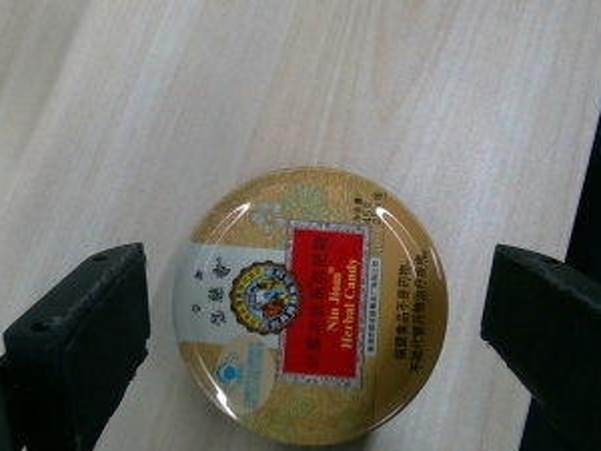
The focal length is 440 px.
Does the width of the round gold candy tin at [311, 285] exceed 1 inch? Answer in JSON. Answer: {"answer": true}
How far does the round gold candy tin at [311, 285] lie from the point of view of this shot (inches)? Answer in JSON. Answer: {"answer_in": 4.3}
